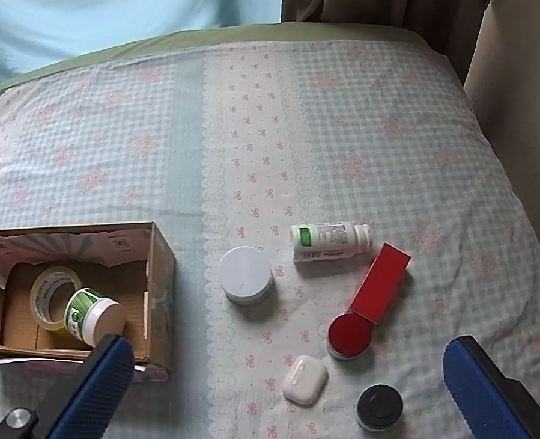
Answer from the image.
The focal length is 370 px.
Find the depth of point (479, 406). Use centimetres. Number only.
8.1
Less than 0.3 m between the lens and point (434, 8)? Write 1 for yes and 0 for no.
0
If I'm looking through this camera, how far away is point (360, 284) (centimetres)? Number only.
48.0
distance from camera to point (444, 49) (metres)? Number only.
0.798
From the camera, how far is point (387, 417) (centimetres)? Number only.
35.0
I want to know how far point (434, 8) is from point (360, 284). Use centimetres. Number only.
74.5
